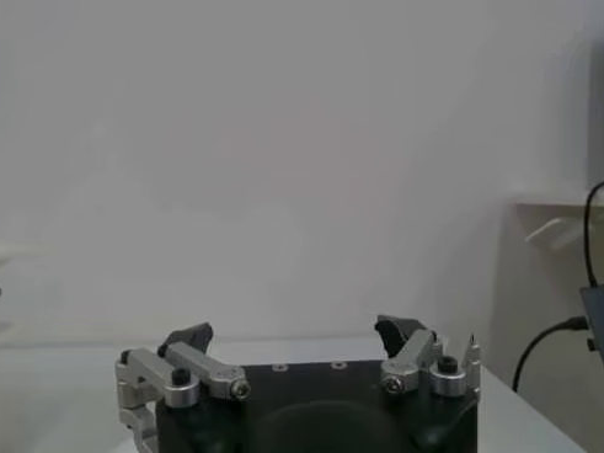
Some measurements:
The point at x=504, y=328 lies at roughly 67.7 centimetres from the camera.
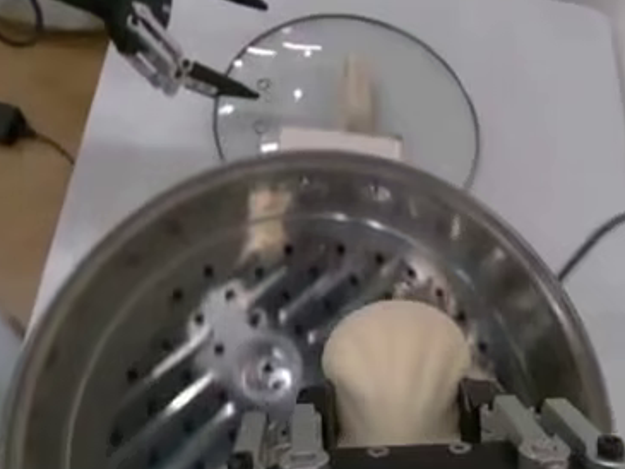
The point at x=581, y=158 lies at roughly 60.2 centimetres from the camera.
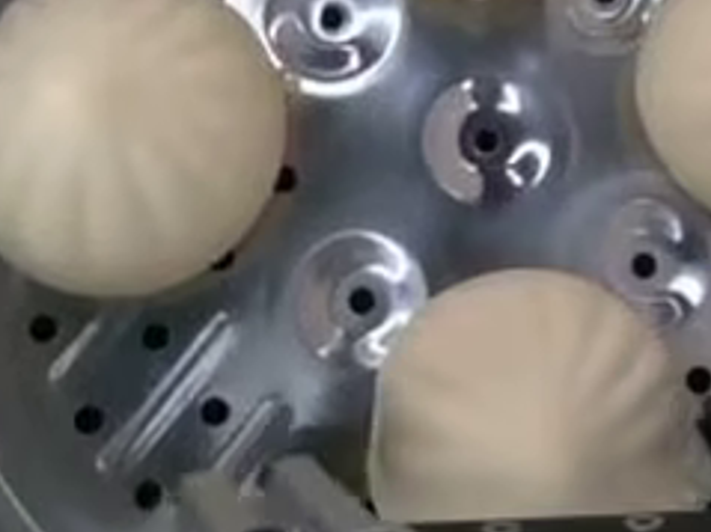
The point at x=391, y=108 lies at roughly 25.0 centimetres from the camera.
